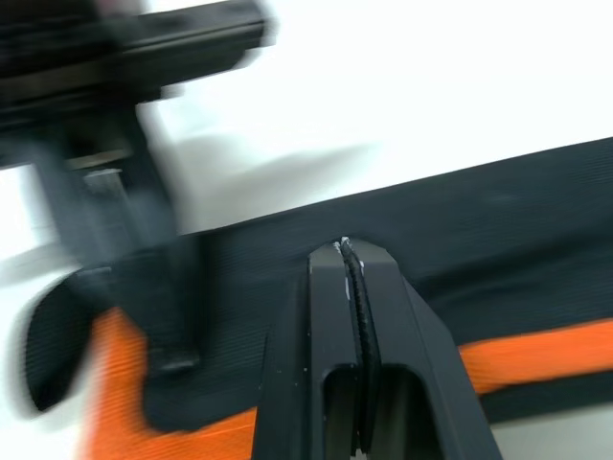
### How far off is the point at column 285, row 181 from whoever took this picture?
Its depth is about 143 mm.

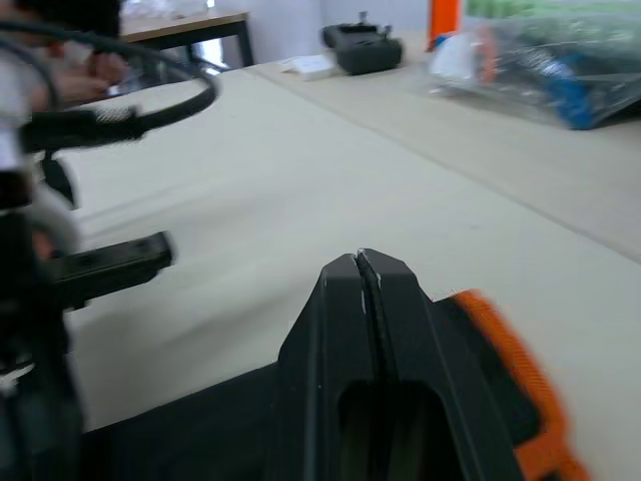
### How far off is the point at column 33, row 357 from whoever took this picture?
Its depth is about 119 mm.

